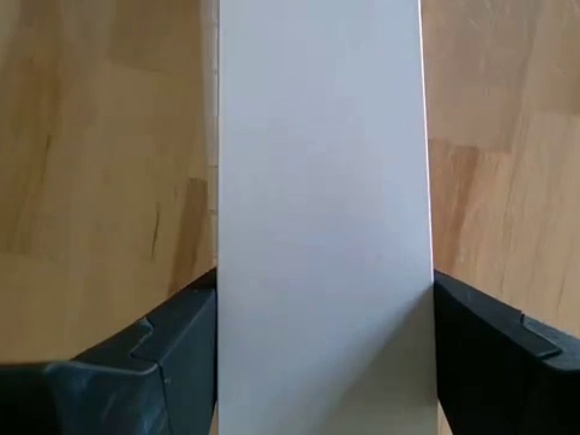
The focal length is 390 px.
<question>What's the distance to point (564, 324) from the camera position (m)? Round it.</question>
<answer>0.16 m</answer>
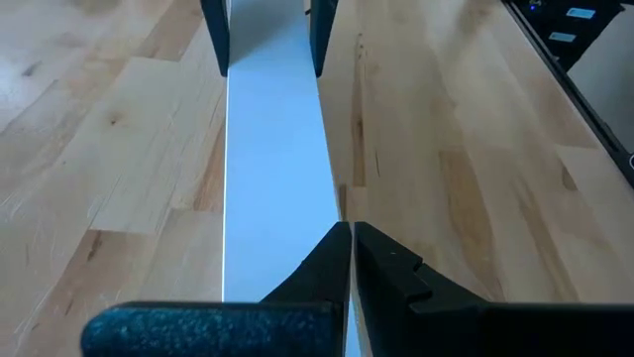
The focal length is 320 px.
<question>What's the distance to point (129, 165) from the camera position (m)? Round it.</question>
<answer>0.23 m</answer>
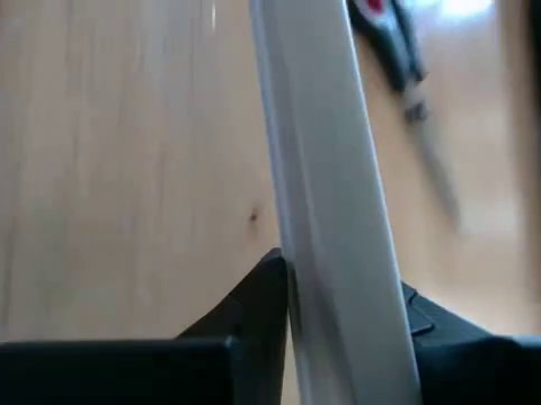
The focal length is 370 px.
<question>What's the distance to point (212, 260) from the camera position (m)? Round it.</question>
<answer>0.12 m</answer>
